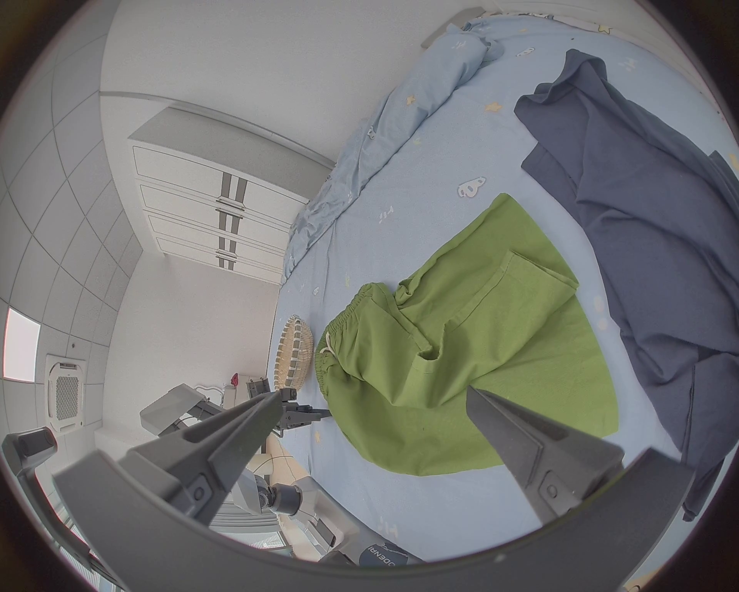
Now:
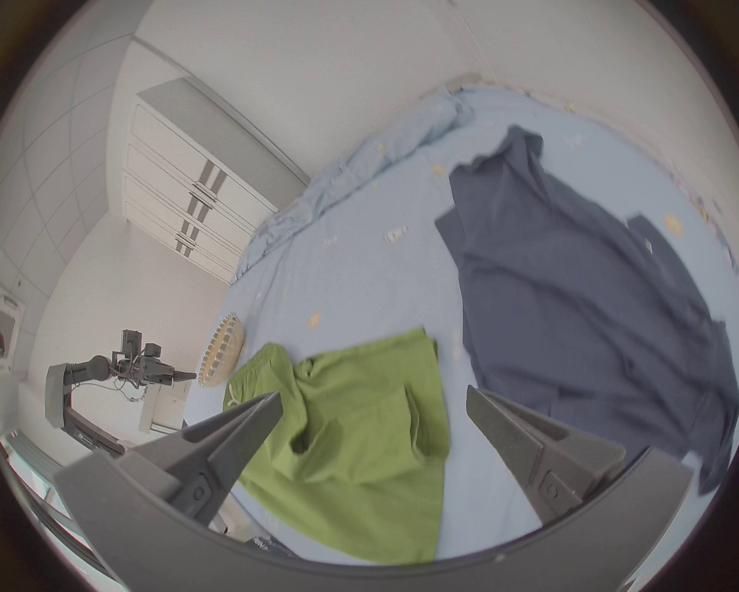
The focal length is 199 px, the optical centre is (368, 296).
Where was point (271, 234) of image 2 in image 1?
[311, 225]
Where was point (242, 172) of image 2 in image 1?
[262, 174]
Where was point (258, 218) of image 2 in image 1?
[291, 214]
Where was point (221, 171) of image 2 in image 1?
[240, 179]
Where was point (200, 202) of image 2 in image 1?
[229, 216]
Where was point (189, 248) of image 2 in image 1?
[232, 261]
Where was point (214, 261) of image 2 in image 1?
[259, 267]
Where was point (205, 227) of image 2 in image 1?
[241, 238]
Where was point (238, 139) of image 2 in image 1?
[247, 143]
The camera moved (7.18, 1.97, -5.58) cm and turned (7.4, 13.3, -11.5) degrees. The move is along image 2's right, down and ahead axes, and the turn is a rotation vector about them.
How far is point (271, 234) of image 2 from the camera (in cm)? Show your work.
Same point in image 1: (311, 225)
Lens distortion: too large to triangulate
Estimated depth ≈ 92.5 cm
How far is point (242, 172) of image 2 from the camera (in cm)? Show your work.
Same point in image 1: (262, 174)
Lens distortion: too large to triangulate
Estimated depth ≈ 112.6 cm
